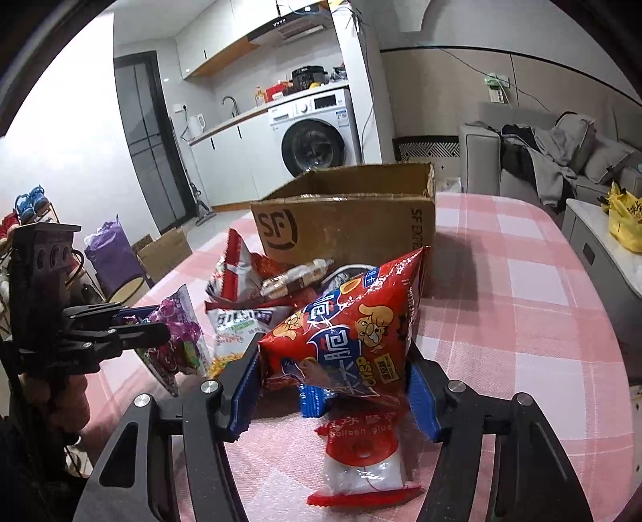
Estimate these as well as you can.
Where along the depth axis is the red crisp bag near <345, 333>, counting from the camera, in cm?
8.9
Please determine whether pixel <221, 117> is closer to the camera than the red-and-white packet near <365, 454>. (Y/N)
N
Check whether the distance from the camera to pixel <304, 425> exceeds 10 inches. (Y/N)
N
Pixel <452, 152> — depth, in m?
2.134
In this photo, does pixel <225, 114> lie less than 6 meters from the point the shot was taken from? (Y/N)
Y
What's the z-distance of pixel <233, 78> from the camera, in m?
2.317
